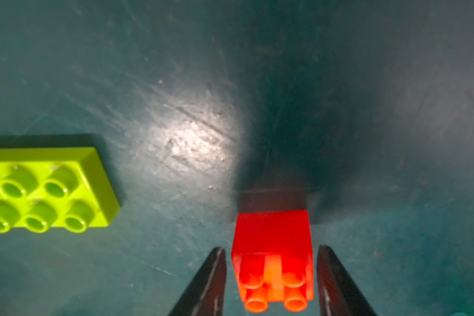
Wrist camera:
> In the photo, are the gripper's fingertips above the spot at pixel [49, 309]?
yes
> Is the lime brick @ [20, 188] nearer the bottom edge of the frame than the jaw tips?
no
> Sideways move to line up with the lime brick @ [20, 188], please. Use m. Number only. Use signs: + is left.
0.089
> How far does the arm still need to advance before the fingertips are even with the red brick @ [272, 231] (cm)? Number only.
0.5
